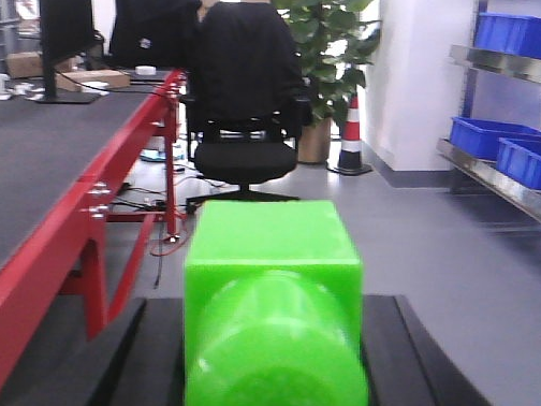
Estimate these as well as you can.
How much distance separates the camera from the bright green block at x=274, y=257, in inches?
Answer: 3.7 inches.
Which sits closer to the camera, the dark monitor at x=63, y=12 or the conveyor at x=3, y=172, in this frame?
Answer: The conveyor.
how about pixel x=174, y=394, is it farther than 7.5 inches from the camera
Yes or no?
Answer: No.
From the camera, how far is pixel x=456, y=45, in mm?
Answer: 2763 millimeters.
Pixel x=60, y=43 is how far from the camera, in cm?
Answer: 161.2 centimeters.
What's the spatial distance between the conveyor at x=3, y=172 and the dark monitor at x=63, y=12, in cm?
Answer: 73.2 centimeters.
